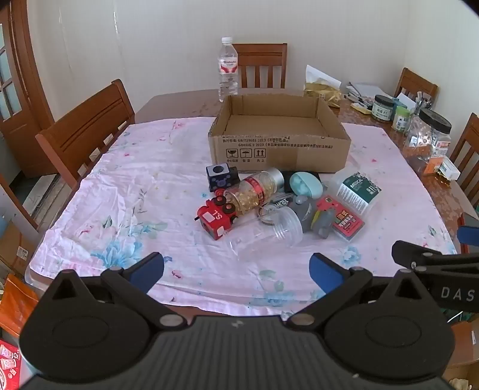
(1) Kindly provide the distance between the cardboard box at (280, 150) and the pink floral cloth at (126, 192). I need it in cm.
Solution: around 28.8 centimeters
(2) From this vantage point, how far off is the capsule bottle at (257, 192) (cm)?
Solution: around 32.0 centimeters
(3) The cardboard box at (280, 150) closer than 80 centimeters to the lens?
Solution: yes
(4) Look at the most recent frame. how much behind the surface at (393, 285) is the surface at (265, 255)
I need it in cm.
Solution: around 21.6 centimeters
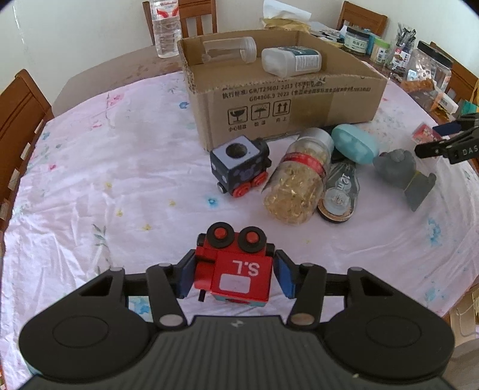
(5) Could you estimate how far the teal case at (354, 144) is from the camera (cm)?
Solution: around 20.5 centimeters
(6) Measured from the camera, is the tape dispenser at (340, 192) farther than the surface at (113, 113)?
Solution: no
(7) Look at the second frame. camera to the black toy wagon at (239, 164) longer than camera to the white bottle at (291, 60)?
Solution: no
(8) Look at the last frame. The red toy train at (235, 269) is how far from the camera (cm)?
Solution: around 12.6 centimeters
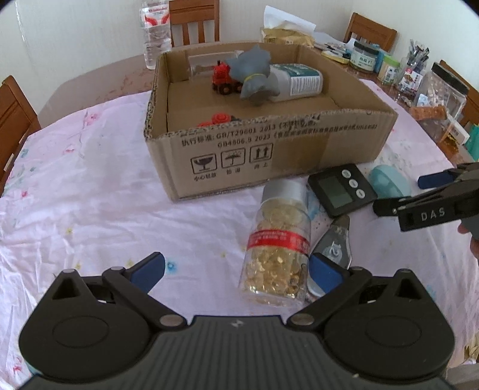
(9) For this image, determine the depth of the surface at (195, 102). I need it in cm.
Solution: around 28.2 centimeters
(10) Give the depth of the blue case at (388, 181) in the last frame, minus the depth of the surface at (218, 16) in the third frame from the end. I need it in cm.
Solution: -81.4 centimeters
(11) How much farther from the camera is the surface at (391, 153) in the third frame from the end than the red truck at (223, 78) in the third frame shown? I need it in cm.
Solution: 17.7 centimeters
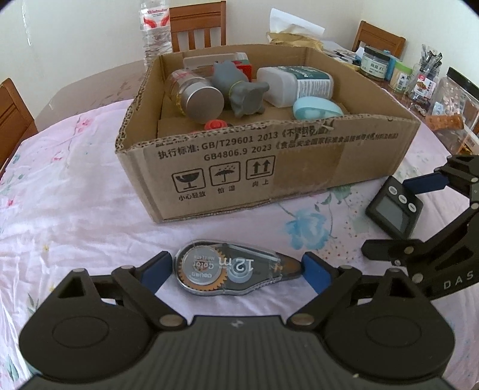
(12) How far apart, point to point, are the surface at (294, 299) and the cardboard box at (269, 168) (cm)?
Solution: around 9.0 centimeters
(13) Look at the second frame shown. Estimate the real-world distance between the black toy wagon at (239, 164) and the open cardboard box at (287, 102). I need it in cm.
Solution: around 9.8 centimeters
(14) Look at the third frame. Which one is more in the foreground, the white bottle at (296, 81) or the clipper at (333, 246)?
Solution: the clipper
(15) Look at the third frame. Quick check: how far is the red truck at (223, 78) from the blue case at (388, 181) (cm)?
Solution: around 24.5 centimeters
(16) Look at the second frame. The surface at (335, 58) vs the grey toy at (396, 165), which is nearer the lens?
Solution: the grey toy at (396, 165)
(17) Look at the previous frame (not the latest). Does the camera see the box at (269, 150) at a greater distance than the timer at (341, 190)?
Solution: no
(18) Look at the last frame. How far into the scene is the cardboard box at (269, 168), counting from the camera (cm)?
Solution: around 14.9 centimeters
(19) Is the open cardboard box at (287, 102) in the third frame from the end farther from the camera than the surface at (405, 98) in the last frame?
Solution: no
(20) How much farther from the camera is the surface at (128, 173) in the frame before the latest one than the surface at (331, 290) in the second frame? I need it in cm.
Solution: 13.1 centimeters
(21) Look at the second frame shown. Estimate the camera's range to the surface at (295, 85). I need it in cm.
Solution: around 19.3 centimeters
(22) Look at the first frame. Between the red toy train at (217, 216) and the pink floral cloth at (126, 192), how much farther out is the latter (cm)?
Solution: around 7.7 centimeters
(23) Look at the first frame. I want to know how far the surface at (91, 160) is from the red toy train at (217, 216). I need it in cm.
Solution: around 52.0 centimeters
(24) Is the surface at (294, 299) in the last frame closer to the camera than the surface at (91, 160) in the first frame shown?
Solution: yes
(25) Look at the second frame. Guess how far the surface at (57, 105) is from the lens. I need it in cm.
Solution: around 36.1 centimeters
